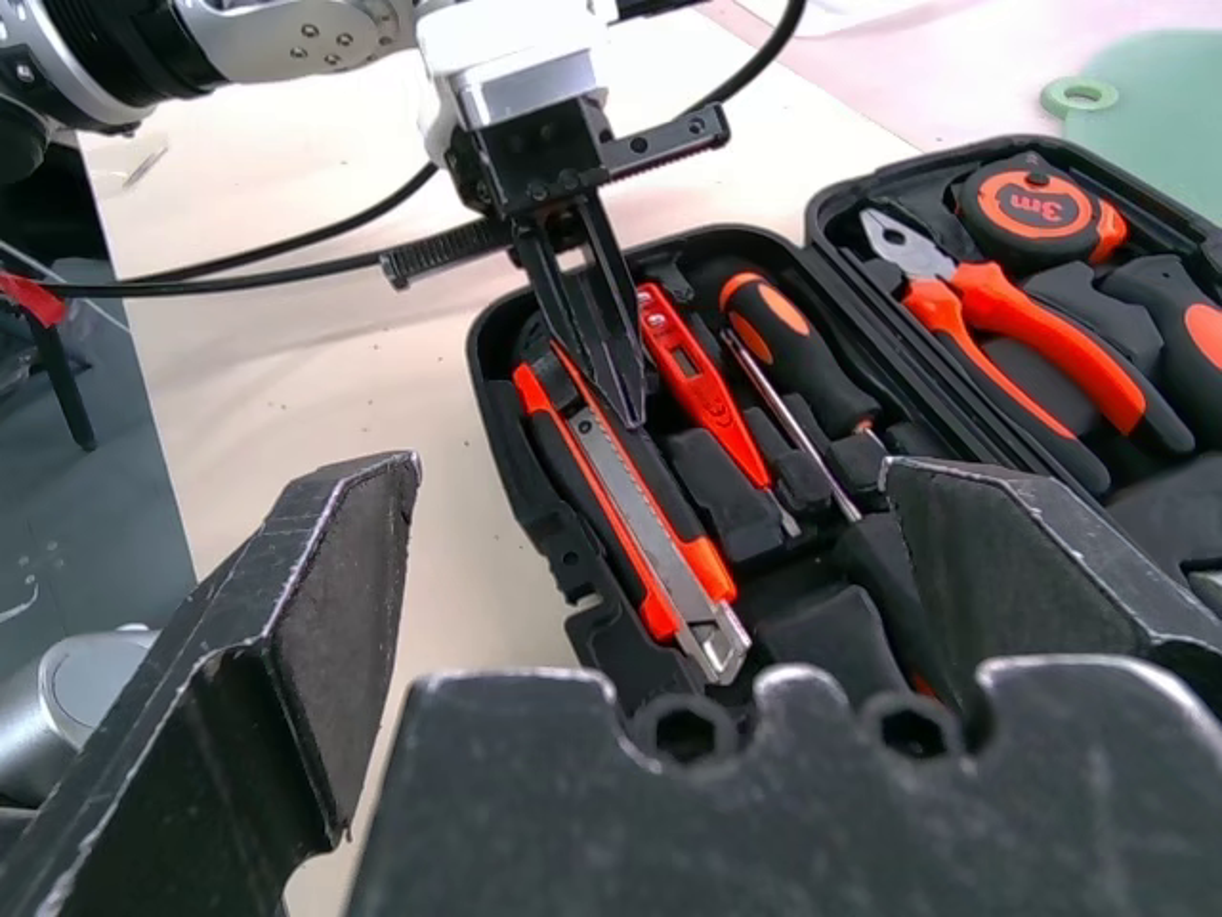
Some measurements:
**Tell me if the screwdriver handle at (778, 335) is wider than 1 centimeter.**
yes

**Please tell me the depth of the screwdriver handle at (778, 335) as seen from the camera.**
roughly 28.2 centimeters

